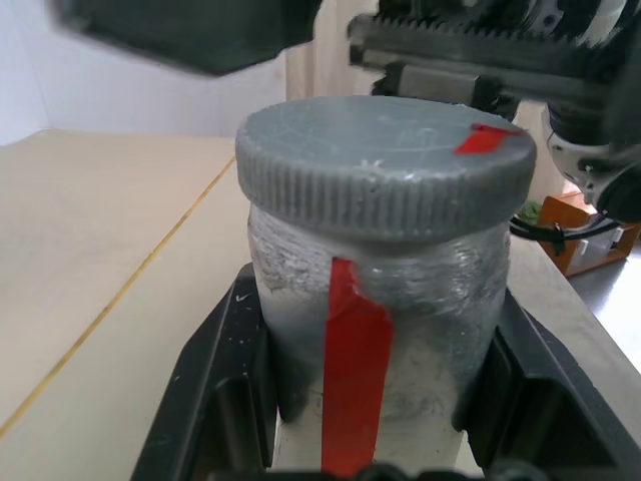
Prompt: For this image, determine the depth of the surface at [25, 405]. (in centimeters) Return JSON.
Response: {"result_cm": 23.3}

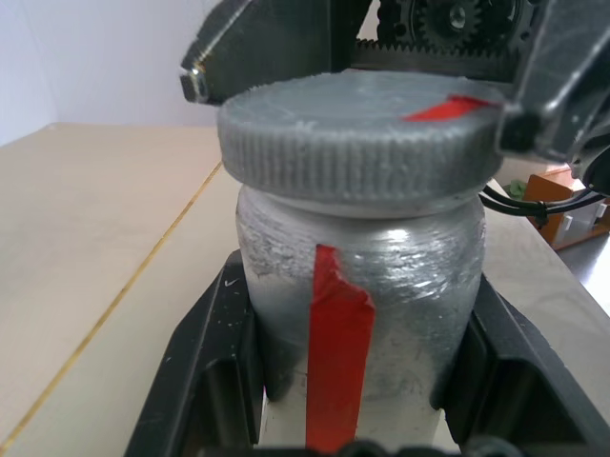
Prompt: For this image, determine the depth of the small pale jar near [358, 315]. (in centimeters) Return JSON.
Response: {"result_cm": 5.6}

